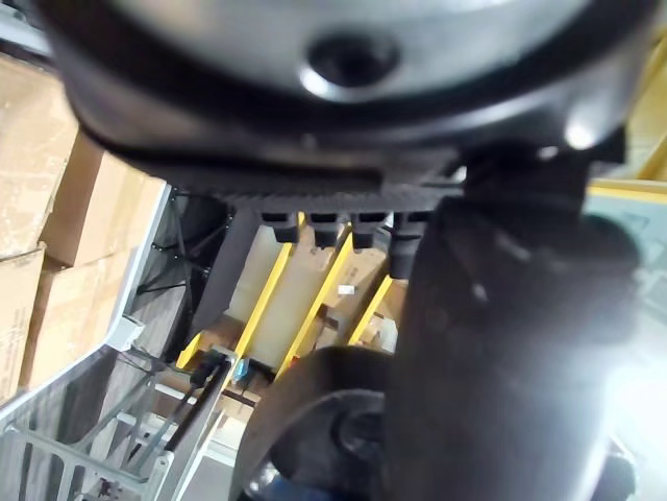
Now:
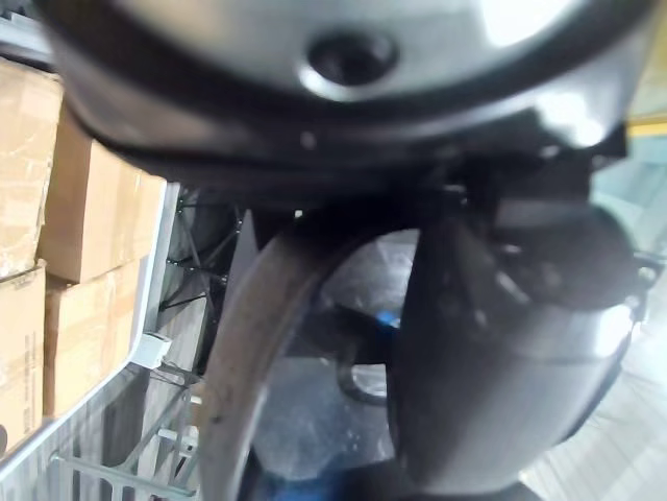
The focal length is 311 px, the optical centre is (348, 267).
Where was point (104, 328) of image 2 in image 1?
[87, 310]
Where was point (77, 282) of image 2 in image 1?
[71, 265]
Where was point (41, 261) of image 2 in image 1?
[42, 244]
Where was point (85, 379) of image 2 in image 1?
[62, 356]
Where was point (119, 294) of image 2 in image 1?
[106, 280]
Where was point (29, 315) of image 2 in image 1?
[23, 292]
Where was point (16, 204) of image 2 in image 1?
[30, 193]
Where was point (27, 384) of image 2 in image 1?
[10, 355]
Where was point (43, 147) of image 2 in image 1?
[62, 146]
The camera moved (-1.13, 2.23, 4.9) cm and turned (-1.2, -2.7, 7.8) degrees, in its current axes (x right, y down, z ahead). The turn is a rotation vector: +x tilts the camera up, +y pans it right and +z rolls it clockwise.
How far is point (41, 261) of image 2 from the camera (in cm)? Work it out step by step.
Same point in image 1: (42, 244)
Lens distortion: small
Corrected for the turn = (42, 244) rotated by (1.2, 2.7, -7.8) degrees = (69, 278)
Parallax in x = 69 - 41 = 28 px
Pixels from centre = 69 - 348 = -279 px
Depth = (focal length · move right - pixels from centre · move ahead) / parallax = (311 · (-1.13) - (-279) · 4.9) / 28 = (-351.43 - (-1367.1)) / 28 = 1015.67 / 28 = 36.3 cm
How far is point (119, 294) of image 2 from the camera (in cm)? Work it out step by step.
Same point in image 1: (106, 280)
Lens distortion: small
Corrected for the turn = (106, 280) rotated by (1.2, 2.7, -7.8) degrees = (132, 304)
Parallax in x = 132 - 119 = 13 px
Pixels from centre = 132 - 348 = -216 px
Depth = (focal length · move right - pixels from centre · move ahead) / parallax = (311 · (-1.13) - (-216) · 4.9) / 13 = (-351.43 - (-1058.4)) / 13 = 706.97 / 13 = 54.4 cm
